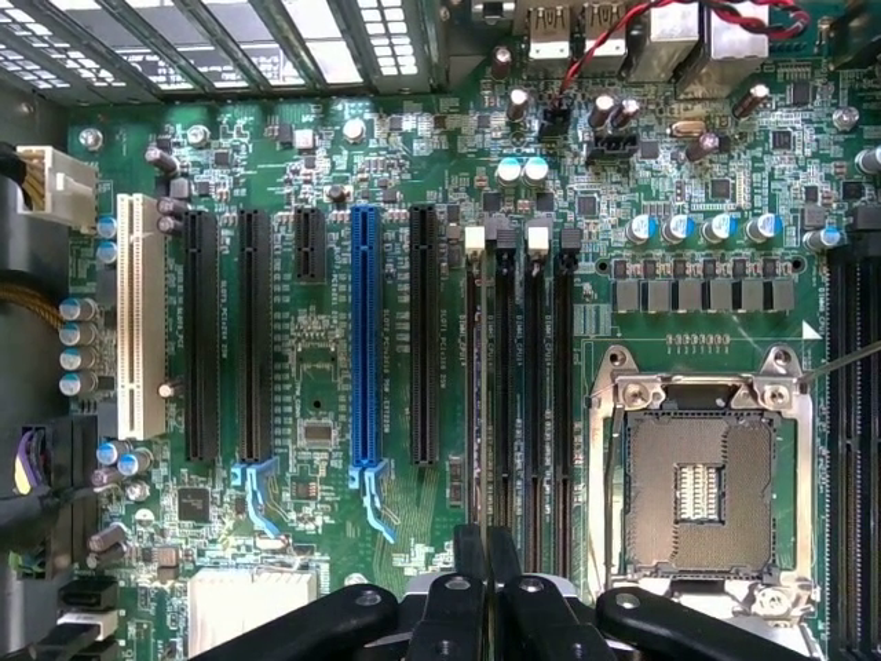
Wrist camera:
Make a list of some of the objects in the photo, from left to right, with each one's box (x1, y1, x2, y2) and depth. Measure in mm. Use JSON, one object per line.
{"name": "cylindrical capacitor", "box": [59, 370, 98, 397], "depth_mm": 198}
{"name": "cylindrical capacitor", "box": [59, 347, 98, 372], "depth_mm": 195}
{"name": "cylindrical capacitor", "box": [88, 522, 128, 554], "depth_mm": 198}
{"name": "white expansion slot", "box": [117, 194, 167, 441], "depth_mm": 187}
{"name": "cylindrical capacitor", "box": [117, 448, 153, 478], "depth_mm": 195}
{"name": "cylindrical capacitor", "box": [145, 146, 179, 176], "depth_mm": 191}
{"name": "black expansion slot", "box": [183, 211, 219, 461], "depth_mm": 193}
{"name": "black expansion slot", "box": [237, 211, 273, 463], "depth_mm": 193}
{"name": "black expansion slot", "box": [409, 204, 439, 465], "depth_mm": 188}
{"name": "cylindrical capacitor", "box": [496, 157, 522, 187], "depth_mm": 185}
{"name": "cylindrical capacitor", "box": [507, 87, 529, 121], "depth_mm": 181}
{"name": "cylindrical capacitor", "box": [522, 157, 549, 187], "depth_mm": 184}
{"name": "cylindrical capacitor", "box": [608, 99, 640, 129], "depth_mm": 180}
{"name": "cylindrical capacitor", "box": [625, 213, 657, 245], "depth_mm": 183}
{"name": "cylindrical capacitor", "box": [661, 213, 694, 244], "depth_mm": 182}
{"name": "cylindrical capacitor", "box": [684, 132, 720, 162], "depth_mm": 179}
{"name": "cylindrical capacitor", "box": [701, 213, 736, 244], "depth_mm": 181}
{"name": "cylindrical capacitor", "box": [732, 84, 771, 120], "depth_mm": 180}
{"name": "cylindrical capacitor", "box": [745, 213, 782, 242], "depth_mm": 180}
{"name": "cylindrical capacitor", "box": [803, 227, 844, 253], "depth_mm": 182}

